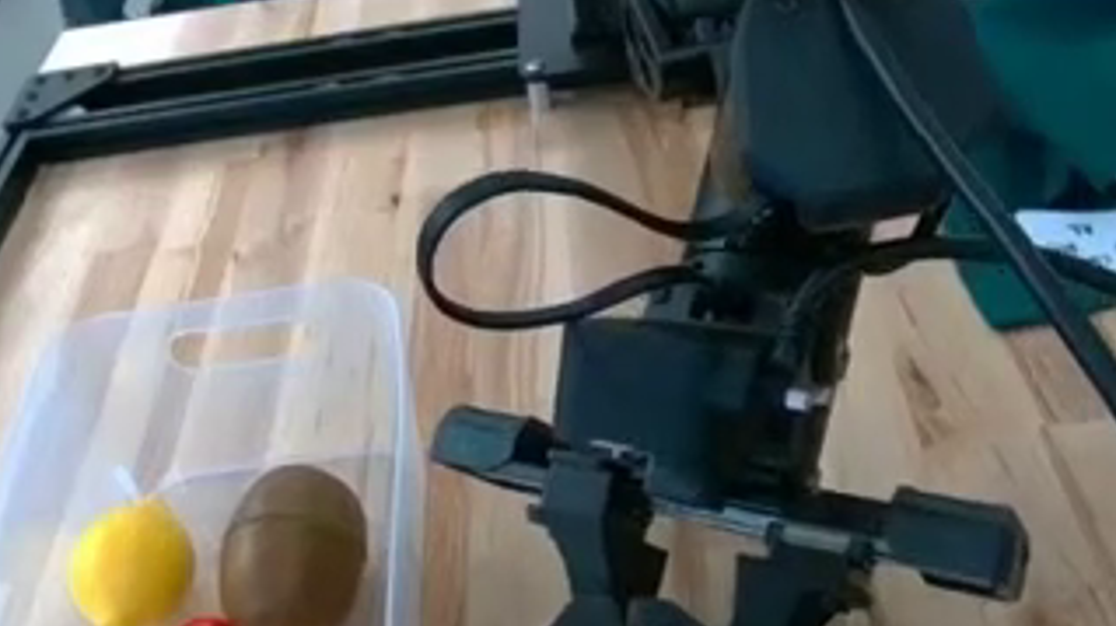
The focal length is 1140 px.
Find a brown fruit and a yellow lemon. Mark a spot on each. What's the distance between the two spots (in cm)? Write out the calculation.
Brown fruit: at (295, 550), depth ≈ 39.9 cm
Yellow lemon: at (131, 564), depth ≈ 42.3 cm
Gap in the image plane ≈ 6.7 cm
Depth gap = 42.3 − 39.9 = 2.4 cm
Straight-line distance = √(gap in the image plane² + depth gap²) = √(6.7² + 2.4²) = 7.1 cm
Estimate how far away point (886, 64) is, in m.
0.272
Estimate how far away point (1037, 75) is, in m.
0.517
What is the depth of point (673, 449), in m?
0.318
